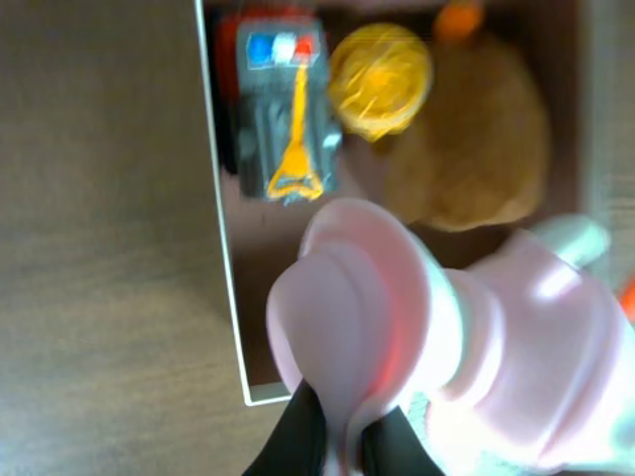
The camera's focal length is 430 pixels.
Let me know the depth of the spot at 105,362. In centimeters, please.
About 27.0 centimeters.
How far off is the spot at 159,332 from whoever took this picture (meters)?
About 0.273 meters.
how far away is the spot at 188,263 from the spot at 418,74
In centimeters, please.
About 17.4 centimeters.
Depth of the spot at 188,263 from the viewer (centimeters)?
About 27.1 centimeters.
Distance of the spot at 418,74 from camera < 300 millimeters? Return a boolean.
True
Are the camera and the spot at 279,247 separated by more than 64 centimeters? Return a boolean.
False
